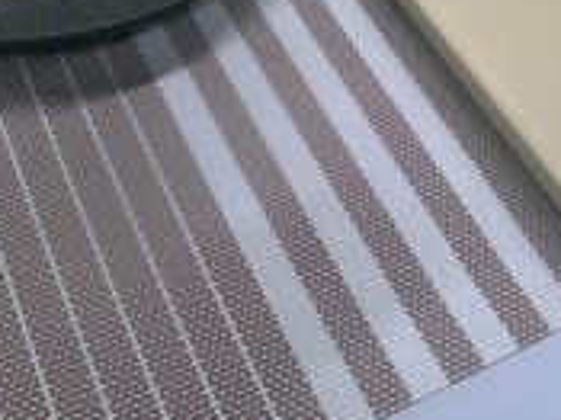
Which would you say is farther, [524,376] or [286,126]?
[286,126]

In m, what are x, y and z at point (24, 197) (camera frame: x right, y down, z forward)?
(-0.075, -0.004, 0.195)

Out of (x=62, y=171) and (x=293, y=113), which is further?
(x=293, y=113)

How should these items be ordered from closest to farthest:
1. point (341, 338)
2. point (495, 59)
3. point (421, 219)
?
1. point (341, 338)
2. point (421, 219)
3. point (495, 59)

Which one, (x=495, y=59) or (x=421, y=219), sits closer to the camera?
(x=421, y=219)

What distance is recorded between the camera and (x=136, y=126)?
0.694 feet

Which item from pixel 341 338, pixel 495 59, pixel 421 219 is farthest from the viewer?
pixel 495 59

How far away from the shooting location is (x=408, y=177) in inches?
8.57

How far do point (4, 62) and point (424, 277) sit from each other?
0.478ft

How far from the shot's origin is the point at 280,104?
223 mm

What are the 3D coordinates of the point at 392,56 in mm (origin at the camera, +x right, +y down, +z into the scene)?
(37, -52, 239)

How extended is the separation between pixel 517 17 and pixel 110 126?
146 millimetres

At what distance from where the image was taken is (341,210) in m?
0.209

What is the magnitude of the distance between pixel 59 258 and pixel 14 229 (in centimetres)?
1.6

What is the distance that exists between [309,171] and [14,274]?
9.1 centimetres

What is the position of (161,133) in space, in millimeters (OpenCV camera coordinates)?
(-37, -24, 212)

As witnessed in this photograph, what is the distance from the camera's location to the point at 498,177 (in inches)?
8.75

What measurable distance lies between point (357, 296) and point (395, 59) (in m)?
0.087

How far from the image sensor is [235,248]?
19.9 cm

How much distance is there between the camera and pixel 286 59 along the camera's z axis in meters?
0.232

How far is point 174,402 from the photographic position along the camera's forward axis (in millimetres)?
177

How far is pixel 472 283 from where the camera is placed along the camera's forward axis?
0.673ft

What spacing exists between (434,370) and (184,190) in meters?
0.085
